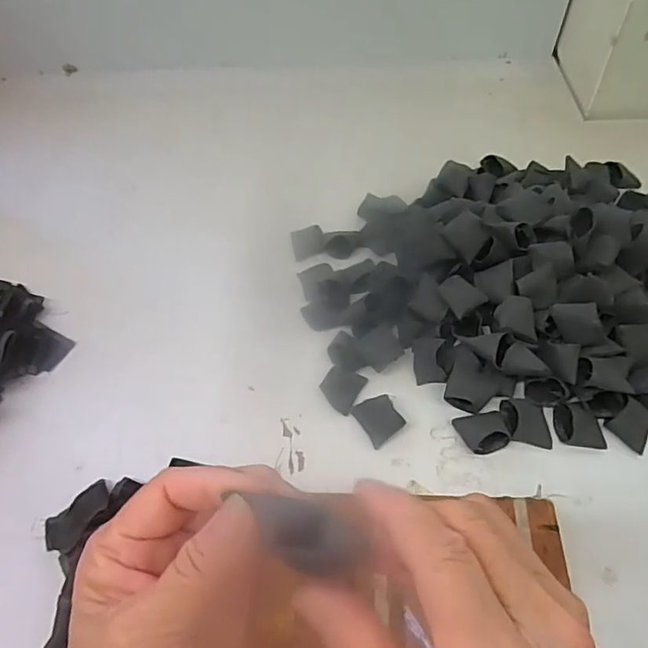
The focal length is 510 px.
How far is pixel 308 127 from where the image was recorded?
2.326 feet

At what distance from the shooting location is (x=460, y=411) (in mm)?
457

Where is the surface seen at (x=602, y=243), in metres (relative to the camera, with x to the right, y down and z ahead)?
(0.256, -0.074, 0.472)

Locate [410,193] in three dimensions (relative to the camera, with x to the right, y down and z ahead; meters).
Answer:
(0.102, -0.154, 0.607)

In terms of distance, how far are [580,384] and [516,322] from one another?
0.074 metres

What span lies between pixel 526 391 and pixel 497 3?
0.708 metres

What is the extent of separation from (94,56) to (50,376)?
60.2 cm

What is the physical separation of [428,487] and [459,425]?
0.196ft

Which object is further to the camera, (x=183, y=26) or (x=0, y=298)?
(x=183, y=26)

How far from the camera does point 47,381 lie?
50.0cm

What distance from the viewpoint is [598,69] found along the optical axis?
26.36 inches

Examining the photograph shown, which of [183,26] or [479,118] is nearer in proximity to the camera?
[479,118]

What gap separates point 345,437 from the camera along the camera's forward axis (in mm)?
451

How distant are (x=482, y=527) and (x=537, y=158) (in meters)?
0.605

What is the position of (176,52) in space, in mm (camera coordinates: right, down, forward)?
(-242, -444, 843)

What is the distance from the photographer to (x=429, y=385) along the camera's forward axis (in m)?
0.475

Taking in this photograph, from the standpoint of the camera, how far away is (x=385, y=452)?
0.441 m

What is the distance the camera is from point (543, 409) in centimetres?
45.3

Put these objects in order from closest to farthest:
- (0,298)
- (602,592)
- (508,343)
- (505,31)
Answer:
(602,592)
(508,343)
(0,298)
(505,31)

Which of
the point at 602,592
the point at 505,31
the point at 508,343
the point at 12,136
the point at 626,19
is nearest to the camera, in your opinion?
the point at 602,592

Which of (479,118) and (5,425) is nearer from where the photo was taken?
(5,425)

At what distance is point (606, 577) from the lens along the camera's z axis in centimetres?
38.2

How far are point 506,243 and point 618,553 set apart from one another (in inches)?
10.74
